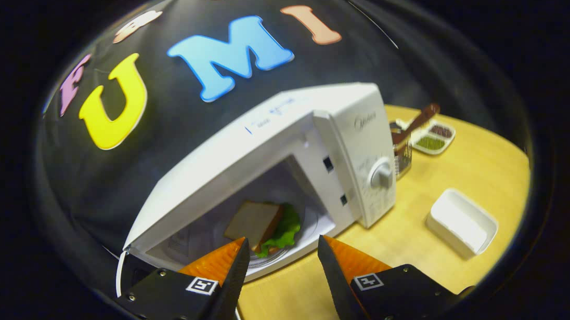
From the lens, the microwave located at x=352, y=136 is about 6 inches away.
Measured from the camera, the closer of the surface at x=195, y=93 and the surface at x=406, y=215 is the surface at x=406, y=215.
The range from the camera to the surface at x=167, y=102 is 14 inches.
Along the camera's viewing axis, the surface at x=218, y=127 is 18 inches out.
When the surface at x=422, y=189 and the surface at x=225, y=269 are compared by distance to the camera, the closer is the surface at x=225, y=269.
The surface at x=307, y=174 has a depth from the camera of 7 inches.
